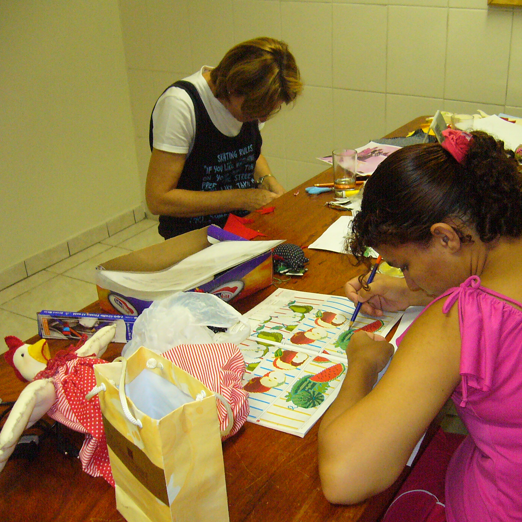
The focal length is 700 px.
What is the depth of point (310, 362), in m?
1.24
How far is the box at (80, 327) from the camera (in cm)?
129.1
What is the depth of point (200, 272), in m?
1.41
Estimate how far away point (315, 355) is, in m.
1.24
